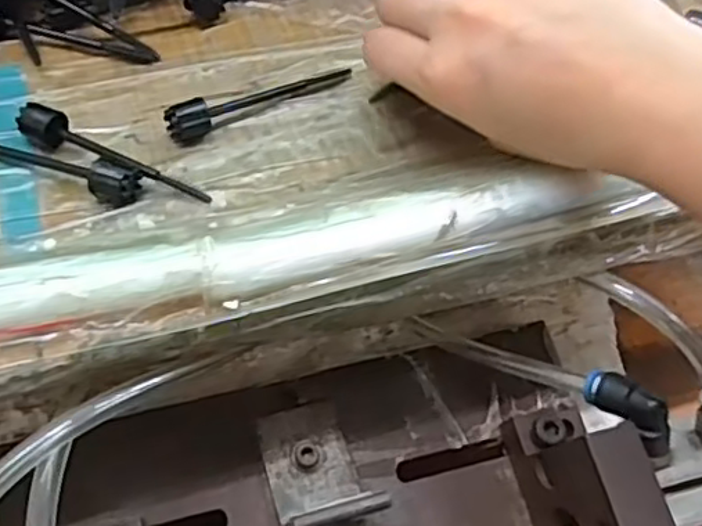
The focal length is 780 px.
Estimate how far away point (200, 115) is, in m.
0.327
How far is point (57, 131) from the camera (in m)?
0.295
